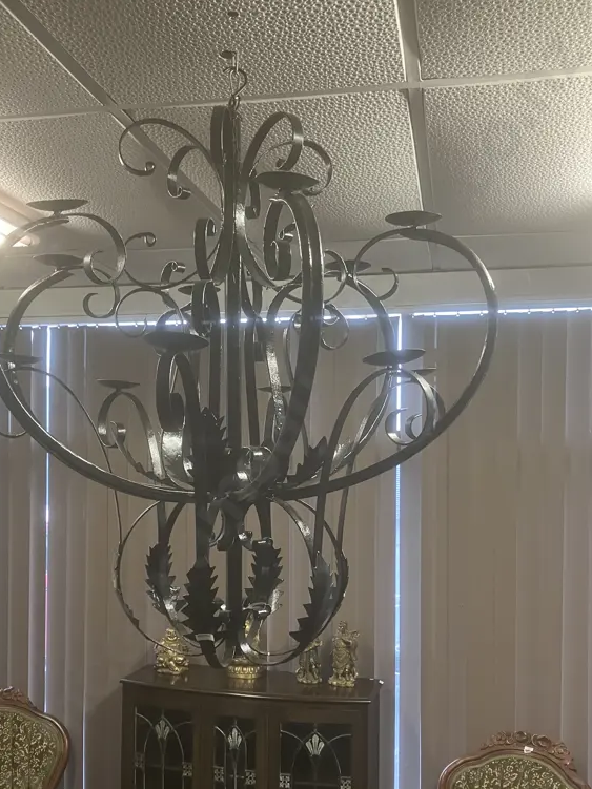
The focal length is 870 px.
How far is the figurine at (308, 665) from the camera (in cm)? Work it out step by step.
Edge pixels: (315, 641), (315, 684)
Actual size ≈ 16.7 cm
Size in the image = 684 − 641 = 43 px
Distance from the camera = focal length × actual size ÷ size in the image = 870 × 16.7 ÷ 43 = 337.9 cm
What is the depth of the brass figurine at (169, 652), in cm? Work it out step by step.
Edge pixels: (171, 628), (171, 676)
Actual size ≈ 19.1 cm
Size in the image = 676 − 628 = 48 px
Distance from the camera = focal length × actual size ÷ size in the image = 870 × 19.1 ÷ 48 = 346.2 cm
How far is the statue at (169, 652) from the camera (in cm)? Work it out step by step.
Edge pixels: (171, 629), (171, 676)
Actual size ≈ 19.0 cm
Size in the image = 676 − 629 = 47 px
Distance from the camera = focal length × actual size ÷ size in the image = 870 × 19.0 ÷ 47 = 351.7 cm
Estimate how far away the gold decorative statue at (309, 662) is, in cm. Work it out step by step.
Edge pixels: (315, 641), (315, 684)
Actual size ≈ 16.6 cm
Size in the image = 684 − 641 = 43 px
Distance from the camera = focal length × actual size ÷ size in the image = 870 × 16.6 ÷ 43 = 335.9 cm
